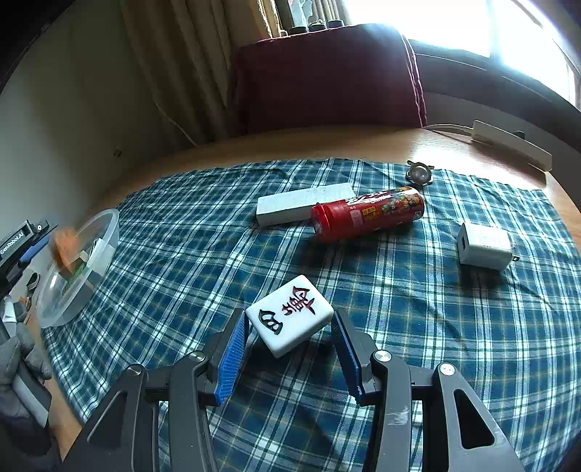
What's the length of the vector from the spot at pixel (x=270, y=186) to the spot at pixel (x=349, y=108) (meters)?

0.294

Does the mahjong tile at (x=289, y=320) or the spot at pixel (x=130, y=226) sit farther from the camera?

spot at pixel (x=130, y=226)

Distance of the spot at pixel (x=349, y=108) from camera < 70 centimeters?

yep

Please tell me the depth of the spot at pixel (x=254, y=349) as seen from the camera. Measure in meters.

0.129

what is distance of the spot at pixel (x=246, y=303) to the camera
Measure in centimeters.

15.2

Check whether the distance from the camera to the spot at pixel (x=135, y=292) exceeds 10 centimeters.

yep

